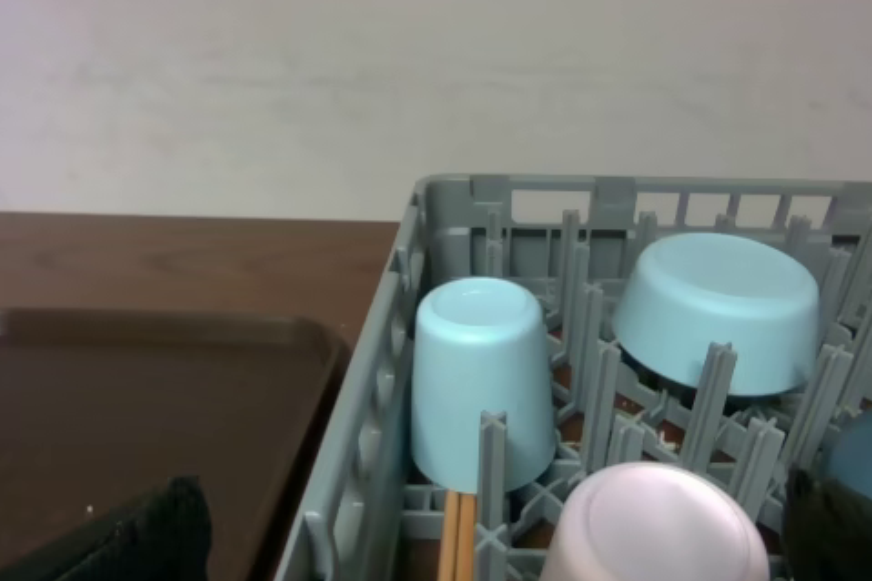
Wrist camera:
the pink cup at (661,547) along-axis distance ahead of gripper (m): 0.044
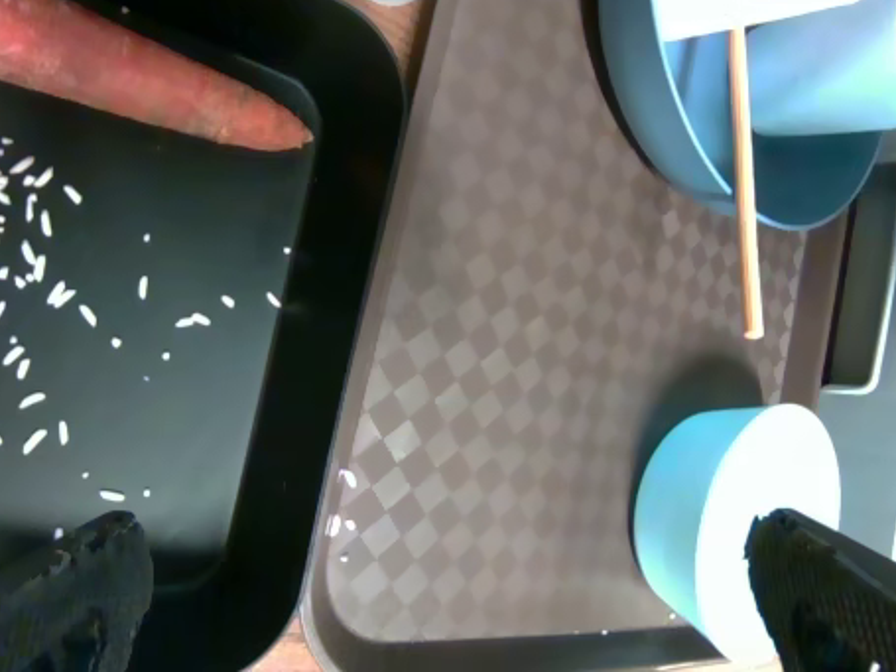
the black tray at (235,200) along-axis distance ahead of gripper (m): 0.121
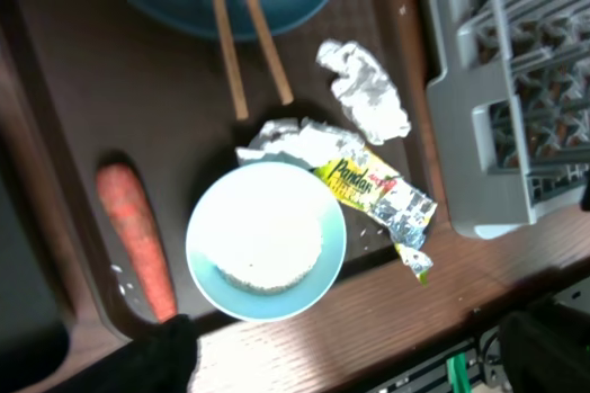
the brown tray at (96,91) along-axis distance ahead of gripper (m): 0.200
